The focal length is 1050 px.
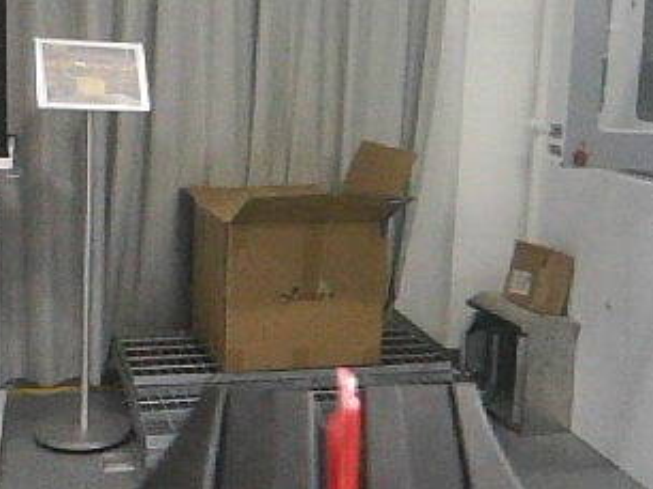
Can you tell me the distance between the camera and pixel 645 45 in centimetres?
276.5

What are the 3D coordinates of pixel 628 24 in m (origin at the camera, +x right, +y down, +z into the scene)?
(0.787, -0.574, 2.730)

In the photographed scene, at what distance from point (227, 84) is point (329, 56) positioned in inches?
13.89

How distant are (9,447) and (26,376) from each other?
479 millimetres

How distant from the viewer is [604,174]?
305.0cm

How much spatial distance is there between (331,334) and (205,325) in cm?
42.5

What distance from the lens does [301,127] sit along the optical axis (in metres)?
3.53

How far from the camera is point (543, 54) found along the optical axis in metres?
3.46

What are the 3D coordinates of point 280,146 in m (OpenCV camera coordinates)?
(-0.155, -0.329, 3.525)

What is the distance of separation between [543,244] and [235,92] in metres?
1.12

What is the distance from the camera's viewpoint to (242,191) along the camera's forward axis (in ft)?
11.19

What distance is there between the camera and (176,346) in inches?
127.51

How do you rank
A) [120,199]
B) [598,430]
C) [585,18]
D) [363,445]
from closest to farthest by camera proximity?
[363,445] → [585,18] → [598,430] → [120,199]

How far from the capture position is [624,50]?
2.72m

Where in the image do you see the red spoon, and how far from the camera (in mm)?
[344, 460], 95 mm

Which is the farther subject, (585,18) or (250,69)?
(250,69)

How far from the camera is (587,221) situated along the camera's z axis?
315.6cm

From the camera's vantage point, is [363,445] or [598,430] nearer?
[363,445]
